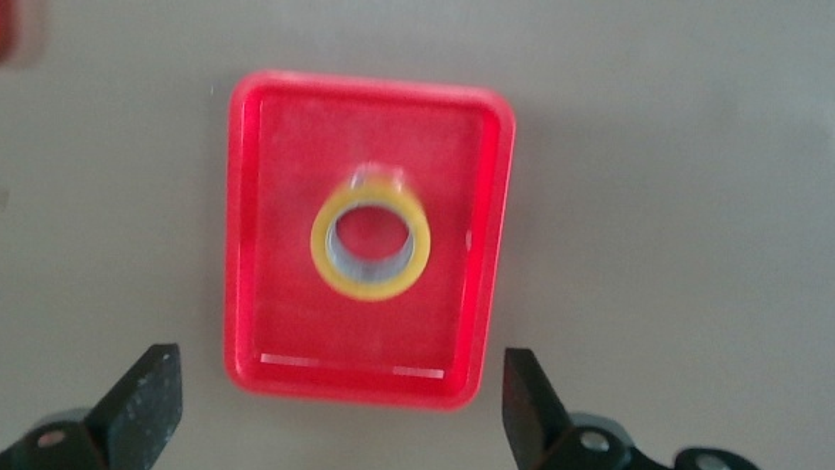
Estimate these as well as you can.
Q: Is the tray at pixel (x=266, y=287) on the gripper's right or left side?
A: left
Q: What distance along the pointing axis separates the jaws from the tray?
A: about 15.7 inches
